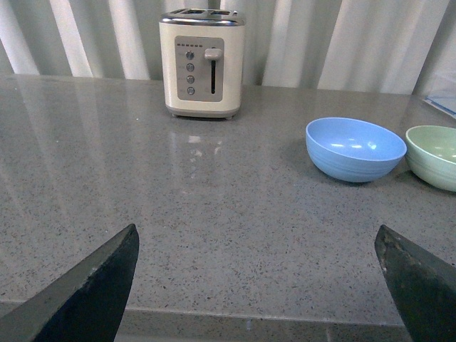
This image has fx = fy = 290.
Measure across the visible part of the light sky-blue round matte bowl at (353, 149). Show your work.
Real span ≈ 11.6 cm
Edge pixels: (305, 140), (399, 161)
Span in pixels = sqrt((399 - 305)^2 + (161 - 140)^2) = 96 px
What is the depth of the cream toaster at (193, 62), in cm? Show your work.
Real span ≈ 14.1 cm
Edge pixels: (162, 61), (242, 65)
Span in pixels = sqrt((242 - 162)^2 + (65 - 61)^2) = 80 px
Depth = focal length * real span / span in pixels = 290 * 14.1 / 80 = 51.1 cm
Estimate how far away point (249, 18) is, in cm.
70.6
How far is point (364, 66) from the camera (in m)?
0.761
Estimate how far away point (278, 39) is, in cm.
72.1
